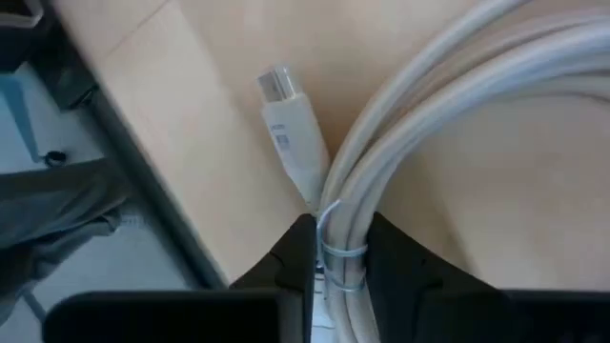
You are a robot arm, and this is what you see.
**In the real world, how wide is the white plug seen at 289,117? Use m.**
0.014

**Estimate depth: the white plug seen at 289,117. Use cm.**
8.4

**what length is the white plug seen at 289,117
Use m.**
0.038

